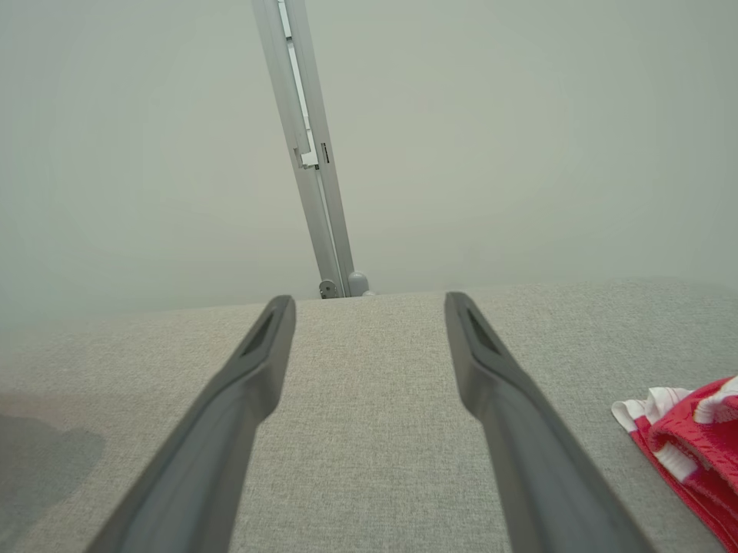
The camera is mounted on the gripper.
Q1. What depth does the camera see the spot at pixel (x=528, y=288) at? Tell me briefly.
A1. The spot at pixel (x=528, y=288) appears at a camera distance of 42.7 centimetres.

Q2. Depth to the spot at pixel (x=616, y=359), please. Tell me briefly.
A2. From the viewpoint of this photo, the spot at pixel (x=616, y=359) is 30.5 centimetres away.

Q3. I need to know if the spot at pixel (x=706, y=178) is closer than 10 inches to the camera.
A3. No.

